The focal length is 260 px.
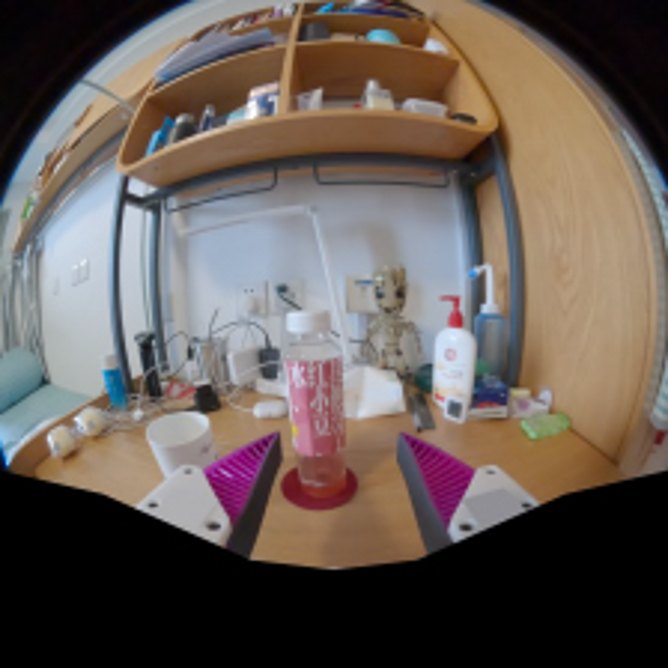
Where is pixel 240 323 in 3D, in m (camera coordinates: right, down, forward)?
(-0.234, -0.024, 0.615)

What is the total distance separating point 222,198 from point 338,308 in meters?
0.358

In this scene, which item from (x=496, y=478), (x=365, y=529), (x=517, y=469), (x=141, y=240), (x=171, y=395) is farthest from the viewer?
(x=141, y=240)

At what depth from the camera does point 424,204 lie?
57.3cm

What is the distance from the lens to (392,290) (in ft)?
1.489

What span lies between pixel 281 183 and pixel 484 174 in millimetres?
486

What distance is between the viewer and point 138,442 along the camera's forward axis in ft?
0.997

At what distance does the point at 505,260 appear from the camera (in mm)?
454

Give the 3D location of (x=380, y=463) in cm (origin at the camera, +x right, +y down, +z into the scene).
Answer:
(5.7, 16.4, 29.6)

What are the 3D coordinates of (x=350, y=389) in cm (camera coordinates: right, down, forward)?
(2.5, 9.2, 42.3)

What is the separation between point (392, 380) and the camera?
0.415 m

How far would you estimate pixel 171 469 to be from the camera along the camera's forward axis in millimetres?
189

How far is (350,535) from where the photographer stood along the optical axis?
0.607ft

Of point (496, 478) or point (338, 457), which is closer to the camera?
point (496, 478)

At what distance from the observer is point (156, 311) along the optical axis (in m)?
0.578

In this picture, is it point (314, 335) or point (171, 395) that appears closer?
point (314, 335)

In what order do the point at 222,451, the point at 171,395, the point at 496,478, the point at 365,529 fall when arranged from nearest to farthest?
1. the point at 496,478
2. the point at 365,529
3. the point at 222,451
4. the point at 171,395

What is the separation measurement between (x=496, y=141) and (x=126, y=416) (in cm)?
93.0

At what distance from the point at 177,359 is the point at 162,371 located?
0.059m

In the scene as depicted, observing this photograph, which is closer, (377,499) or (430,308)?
(377,499)

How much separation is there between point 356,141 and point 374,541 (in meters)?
0.603

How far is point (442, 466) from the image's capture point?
106mm

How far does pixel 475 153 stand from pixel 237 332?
73.0cm
